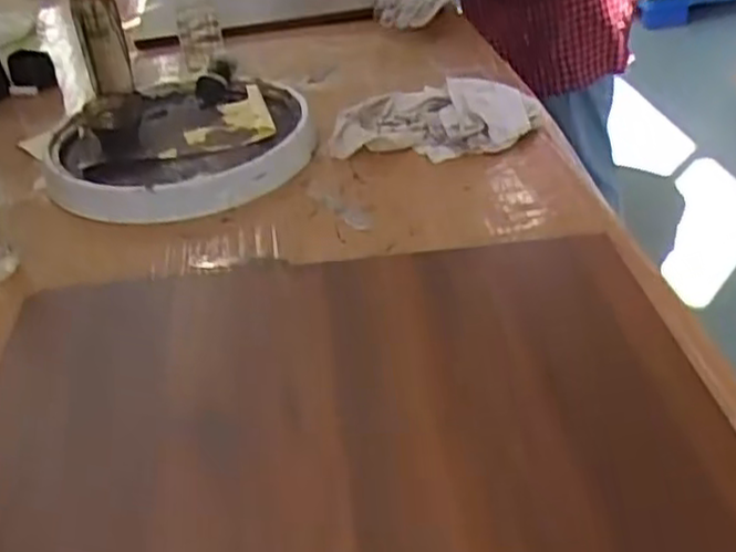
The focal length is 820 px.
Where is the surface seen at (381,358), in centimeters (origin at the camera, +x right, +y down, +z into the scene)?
(1.0, 6.3, 61.8)

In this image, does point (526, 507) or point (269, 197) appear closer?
point (526, 507)

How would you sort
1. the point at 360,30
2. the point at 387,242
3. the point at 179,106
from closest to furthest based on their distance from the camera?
1. the point at 387,242
2. the point at 179,106
3. the point at 360,30

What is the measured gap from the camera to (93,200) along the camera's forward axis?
84.1cm

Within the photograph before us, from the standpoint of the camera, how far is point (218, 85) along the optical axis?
1.037 metres

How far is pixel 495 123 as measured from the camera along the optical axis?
0.936 meters

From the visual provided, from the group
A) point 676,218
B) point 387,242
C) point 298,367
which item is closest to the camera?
point 298,367

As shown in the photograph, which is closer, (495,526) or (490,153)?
(495,526)

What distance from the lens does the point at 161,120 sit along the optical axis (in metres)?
0.993

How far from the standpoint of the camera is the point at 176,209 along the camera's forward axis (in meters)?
0.827

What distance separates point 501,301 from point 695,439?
0.183m

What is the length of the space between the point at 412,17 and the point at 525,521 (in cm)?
96.3

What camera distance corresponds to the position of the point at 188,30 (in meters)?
1.132

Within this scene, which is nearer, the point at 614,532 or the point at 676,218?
the point at 614,532

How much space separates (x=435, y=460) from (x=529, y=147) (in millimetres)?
500

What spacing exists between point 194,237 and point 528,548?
470mm

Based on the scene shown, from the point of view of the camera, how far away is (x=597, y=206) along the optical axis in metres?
0.803

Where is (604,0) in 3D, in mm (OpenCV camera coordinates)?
(459, -535, 1609)

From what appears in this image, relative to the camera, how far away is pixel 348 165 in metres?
0.907

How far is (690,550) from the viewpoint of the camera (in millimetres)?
490

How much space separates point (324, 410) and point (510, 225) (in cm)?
31.9

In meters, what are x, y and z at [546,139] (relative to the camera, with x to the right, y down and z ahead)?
(0.209, -0.159, 0.968)

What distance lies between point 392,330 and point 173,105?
21.19 inches
